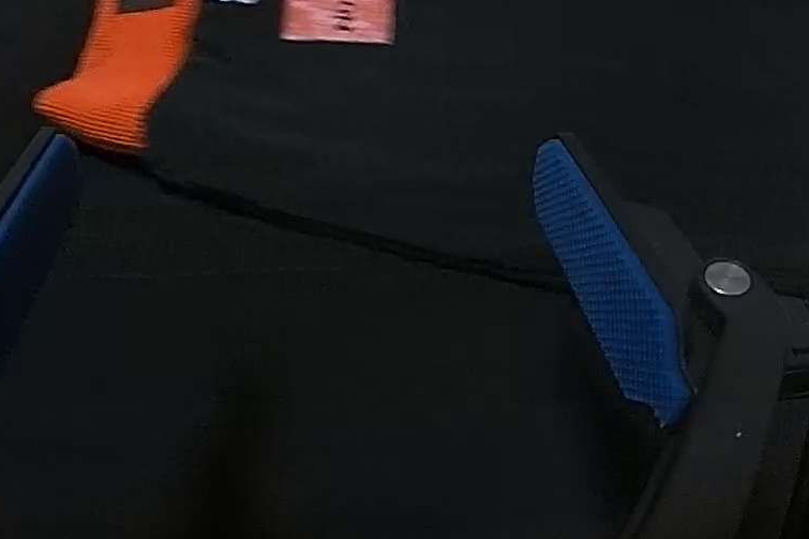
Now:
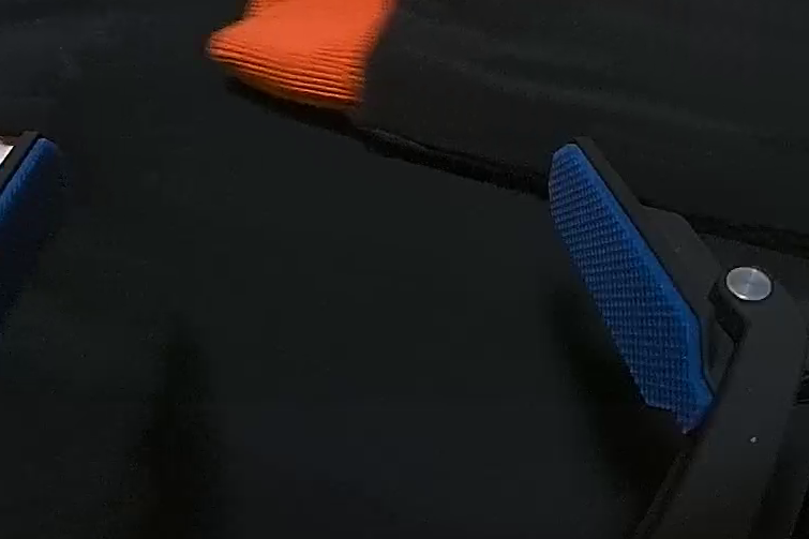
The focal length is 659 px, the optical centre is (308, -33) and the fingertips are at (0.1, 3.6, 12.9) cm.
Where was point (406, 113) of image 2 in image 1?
[187, 159]
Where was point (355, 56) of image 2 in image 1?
[142, 112]
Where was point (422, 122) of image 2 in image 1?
[201, 168]
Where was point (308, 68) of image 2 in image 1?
[106, 121]
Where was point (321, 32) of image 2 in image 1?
[122, 91]
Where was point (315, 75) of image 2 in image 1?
[112, 127]
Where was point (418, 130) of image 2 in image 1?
[196, 174]
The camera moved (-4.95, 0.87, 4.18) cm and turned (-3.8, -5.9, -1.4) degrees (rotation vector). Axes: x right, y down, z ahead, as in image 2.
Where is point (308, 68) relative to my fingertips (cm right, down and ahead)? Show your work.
Match in image 1: (106, 121)
Lens distortion: too large to triangulate
Depth ≈ 19.1 cm
Right of the camera = (x − centre x) × depth / focal length = (308 − 308) × 19.1 / 659 = 0.0 cm
Down from the camera = (y − centre y) × depth / focal length = (68 − (-33)) × 19.1 / 659 = 2.9 cm
Offset = (right, down, depth) − fingertips = (0.0, 2.9, 19.1) − (0.1, 3.6, 12.9) = (-0.1, -0.7, 6.2) cm
Between the fingers? no
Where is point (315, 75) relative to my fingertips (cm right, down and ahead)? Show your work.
Match in image 1: (112, 127)
Lens distortion: too large to triangulate
Depth ≈ 19.0 cm
Right of the camera = (x − centre x) × depth / focal length = (315 − 308) × 19.0 / 659 = 0.2 cm
Down from the camera = (y − centre y) × depth / focal length = (75 − (-33)) × 19.0 / 659 = 3.1 cm
Offset = (right, down, depth) − fingertips = (0.2, 3.1, 19.0) − (0.1, 3.6, 12.9) = (0.1, -0.5, 6.1) cm
Between the fingers? no
